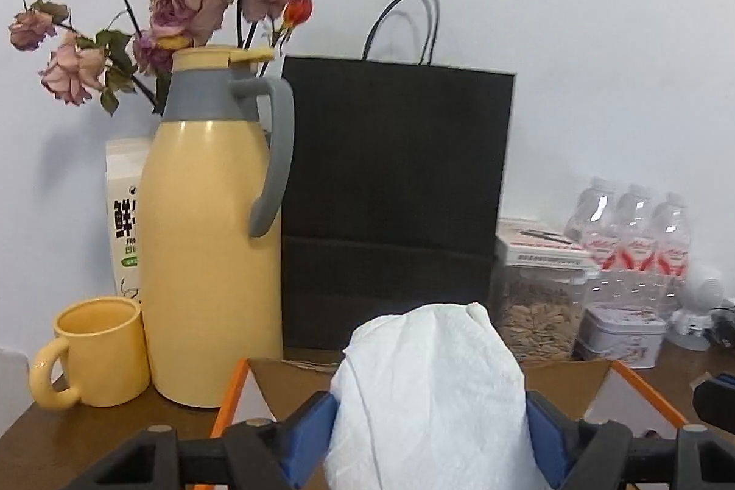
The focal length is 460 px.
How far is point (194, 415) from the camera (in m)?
0.36
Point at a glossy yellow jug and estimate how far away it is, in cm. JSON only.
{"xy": [210, 196], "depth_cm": 32.5}
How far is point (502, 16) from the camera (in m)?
0.52
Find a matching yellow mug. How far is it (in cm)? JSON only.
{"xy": [98, 345], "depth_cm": 32.2}
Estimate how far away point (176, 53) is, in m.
0.30
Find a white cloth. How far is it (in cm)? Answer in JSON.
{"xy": [430, 444], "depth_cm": 12.8}
